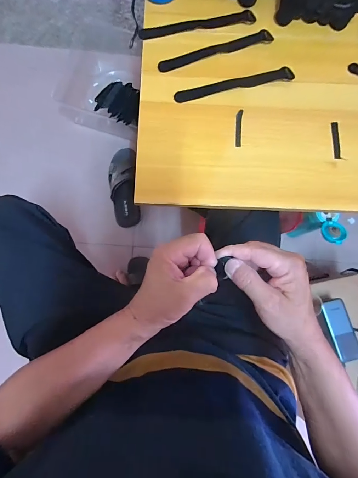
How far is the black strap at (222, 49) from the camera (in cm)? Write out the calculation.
Opposite edges: (157, 67), (271, 34)
Physical span ≈ 19.5 cm
Apparent span = √((271 - 157)² + (67 - 34)²) = 119 px
Focal length ≈ 280 px
Distance = focal length × physical span / apparent span = 280 × 19.5 / 119 = 45.9 cm
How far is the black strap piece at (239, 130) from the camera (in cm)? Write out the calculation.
Opposite edges: (239, 109), (237, 147)
Physical span ≈ 5.9 cm
Apparent span = √((239 - 237)² + (147 - 109)²) = 38 px
Distance = focal length × physical span / apparent span = 280 × 5.9 / 38 = 43.5 cm
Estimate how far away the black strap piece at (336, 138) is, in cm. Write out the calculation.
Opposite edges: (333, 122), (337, 159)
Physical span ≈ 5.9 cm
Apparent span = √((337 - 333)² + (159 - 122)²) = 37 px
Distance = focal length × physical span / apparent span = 280 × 5.9 / 37 = 44.6 cm
